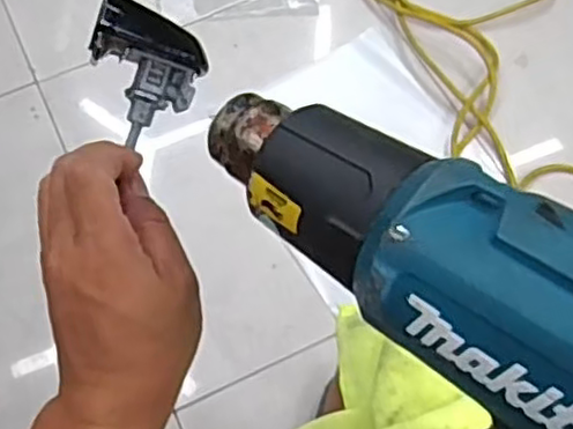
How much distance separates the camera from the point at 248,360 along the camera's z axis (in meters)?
1.07

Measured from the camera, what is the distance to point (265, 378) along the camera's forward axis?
102.0 cm

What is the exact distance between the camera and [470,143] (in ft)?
3.81

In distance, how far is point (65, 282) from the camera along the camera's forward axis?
32.6 cm

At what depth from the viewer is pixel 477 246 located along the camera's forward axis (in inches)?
10.03

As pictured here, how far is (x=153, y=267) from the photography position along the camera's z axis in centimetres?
34.0

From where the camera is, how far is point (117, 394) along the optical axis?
13.11 inches

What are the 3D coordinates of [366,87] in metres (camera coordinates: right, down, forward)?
(0.124, -0.203, 1.215)

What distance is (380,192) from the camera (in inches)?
10.90

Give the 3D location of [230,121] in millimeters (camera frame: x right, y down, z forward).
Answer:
(-24, -39, 318)

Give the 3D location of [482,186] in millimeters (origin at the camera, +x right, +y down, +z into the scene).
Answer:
(65, -10, 262)

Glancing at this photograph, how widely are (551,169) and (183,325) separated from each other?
948 millimetres

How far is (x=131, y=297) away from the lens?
32.4 cm
